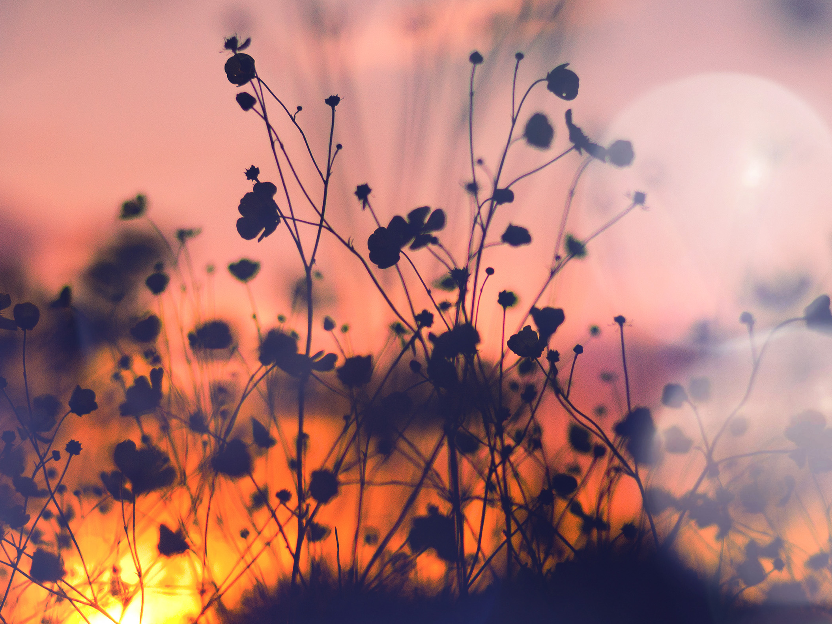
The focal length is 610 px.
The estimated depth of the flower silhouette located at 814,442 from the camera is 23.0 cm.
